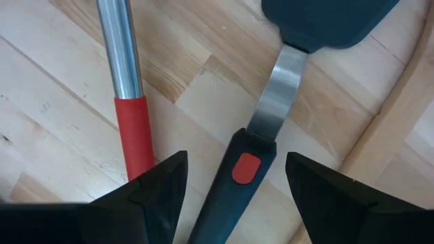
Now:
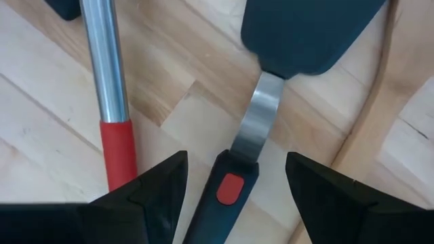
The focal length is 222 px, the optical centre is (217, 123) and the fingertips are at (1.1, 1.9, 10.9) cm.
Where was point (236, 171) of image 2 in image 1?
[252, 151]
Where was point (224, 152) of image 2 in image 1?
[240, 131]
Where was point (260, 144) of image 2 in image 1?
[278, 125]
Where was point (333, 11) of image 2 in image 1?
out of view
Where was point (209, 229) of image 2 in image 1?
[223, 207]
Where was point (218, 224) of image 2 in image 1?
[232, 203]
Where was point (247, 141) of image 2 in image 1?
[265, 122]
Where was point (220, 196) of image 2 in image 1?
[236, 175]
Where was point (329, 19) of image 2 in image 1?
out of view
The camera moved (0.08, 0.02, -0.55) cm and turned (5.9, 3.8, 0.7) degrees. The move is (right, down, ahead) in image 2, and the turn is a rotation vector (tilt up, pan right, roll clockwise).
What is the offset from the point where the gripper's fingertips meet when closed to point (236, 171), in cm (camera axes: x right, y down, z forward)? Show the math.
Match in image 1: (252, 151)
Lens distortion: small
Without the rotation = (252, 151) rotated by (-5.9, -3.8, -0.7) degrees = (238, 174)
Shift in y = 174 - 171 = 3 px, too small to triangulate
Depth by eye ≈ 12.8 cm
Right of the camera = (x - centre x) × depth / focal length = (236 - 217) × 12.8 / 222 = 1.1 cm
Down from the camera = (y - centre y) × depth / focal length = (171 - 123) × 12.8 / 222 = 2.8 cm
From the fingertips = (right, down, depth) - fingertips = (1.1, 2.8, 12.8) - (1.1, 1.9, 10.9) = (0.0, 0.9, 1.9) cm
Between the fingers? maybe
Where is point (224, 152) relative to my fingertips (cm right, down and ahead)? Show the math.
Match in image 1: (240, 131)
Lens distortion: small
Without the rotation = (240, 131) rotated by (-5.9, -3.8, -0.7) degrees = (226, 154)
Shift in x = 226 - 224 = 2 px, too small to triangulate
Depth by eye ≈ 13.4 cm
Right of the camera = (x - centre x) × depth / focal length = (224 - 217) × 13.4 / 222 = 0.4 cm
Down from the camera = (y - centre y) × depth / focal length = (152 - 123) × 13.4 / 222 = 1.8 cm
From the fingertips = (right, down, depth) - fingertips = (0.4, 1.8, 13.4) - (1.1, 1.9, 10.9) = (-0.7, -0.1, 2.5) cm
Between the fingers? no
